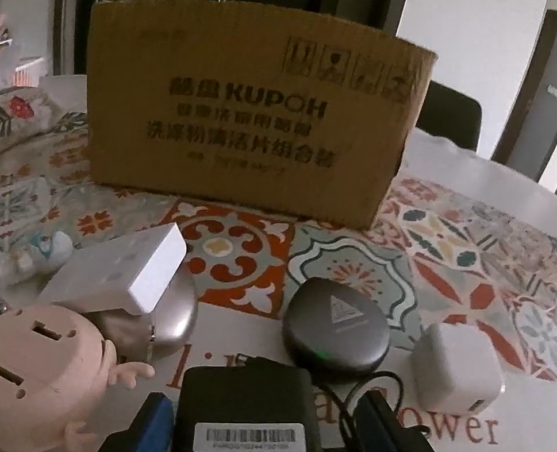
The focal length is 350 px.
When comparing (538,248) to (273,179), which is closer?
(273,179)

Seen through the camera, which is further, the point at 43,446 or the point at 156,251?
the point at 156,251

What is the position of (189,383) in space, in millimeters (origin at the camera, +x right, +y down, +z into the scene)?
(-33, 57, 119)

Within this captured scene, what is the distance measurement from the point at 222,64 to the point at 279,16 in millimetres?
48

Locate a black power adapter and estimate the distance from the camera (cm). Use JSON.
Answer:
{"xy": [246, 428], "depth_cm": 10.3}

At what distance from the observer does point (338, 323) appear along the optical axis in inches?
6.18

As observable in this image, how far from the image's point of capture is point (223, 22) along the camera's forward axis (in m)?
0.195

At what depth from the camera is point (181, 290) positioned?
0.506 ft

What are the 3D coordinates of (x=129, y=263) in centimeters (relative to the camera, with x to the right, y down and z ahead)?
(-6.3, 1.4, 14.1)

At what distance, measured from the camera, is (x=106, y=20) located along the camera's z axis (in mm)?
189

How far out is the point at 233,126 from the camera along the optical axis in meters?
0.236

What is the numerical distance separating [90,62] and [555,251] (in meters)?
0.559

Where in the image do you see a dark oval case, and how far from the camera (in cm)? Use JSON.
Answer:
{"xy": [335, 324], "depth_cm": 15.6}

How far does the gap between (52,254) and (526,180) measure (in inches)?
33.58

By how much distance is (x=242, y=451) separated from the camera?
3.75 inches

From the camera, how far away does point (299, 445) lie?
0.098 m

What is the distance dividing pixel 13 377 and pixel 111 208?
17.0 cm

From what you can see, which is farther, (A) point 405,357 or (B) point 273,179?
(B) point 273,179

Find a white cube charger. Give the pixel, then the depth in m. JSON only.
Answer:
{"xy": [458, 365], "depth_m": 0.147}

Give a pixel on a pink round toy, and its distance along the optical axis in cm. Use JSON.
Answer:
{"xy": [27, 377], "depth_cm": 9.3}

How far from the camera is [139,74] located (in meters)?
0.214

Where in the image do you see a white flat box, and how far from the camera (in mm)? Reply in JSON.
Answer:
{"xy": [125, 273], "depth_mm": 134}
